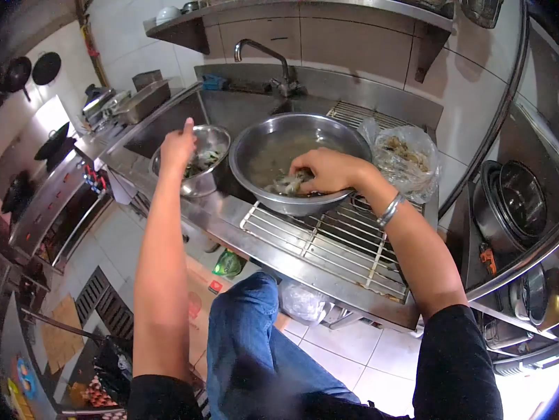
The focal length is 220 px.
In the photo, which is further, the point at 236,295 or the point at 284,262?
the point at 236,295

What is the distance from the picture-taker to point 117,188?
795mm

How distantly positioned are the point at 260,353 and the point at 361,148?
1.640 ft

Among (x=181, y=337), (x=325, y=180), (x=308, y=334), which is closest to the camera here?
(x=181, y=337)

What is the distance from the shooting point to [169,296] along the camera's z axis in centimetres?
25.5

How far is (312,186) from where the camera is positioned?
373mm

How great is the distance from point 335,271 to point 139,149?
78.4 centimetres

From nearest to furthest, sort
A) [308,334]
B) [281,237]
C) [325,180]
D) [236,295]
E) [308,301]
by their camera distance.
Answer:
1. [325,180]
2. [308,301]
3. [281,237]
4. [236,295]
5. [308,334]

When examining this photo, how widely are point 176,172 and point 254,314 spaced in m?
0.360

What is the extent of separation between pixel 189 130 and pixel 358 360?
46.53 inches

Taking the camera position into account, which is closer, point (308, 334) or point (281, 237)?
point (281, 237)

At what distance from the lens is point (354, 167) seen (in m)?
0.310

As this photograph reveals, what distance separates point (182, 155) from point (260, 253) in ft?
0.750

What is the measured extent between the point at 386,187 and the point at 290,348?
0.453 meters

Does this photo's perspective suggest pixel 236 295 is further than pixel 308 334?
No

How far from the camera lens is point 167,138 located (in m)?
0.376

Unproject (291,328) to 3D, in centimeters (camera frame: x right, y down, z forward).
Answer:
(6.7, 61.6, 100.3)

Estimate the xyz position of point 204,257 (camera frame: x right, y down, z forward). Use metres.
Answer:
(-0.477, 0.299, 1.290)

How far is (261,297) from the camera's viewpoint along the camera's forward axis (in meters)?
0.543

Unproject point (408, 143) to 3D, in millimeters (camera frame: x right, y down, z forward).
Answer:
(307, -158, 428)

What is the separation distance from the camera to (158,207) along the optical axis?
309mm

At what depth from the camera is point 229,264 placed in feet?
3.579

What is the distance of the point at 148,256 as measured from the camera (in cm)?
27.3
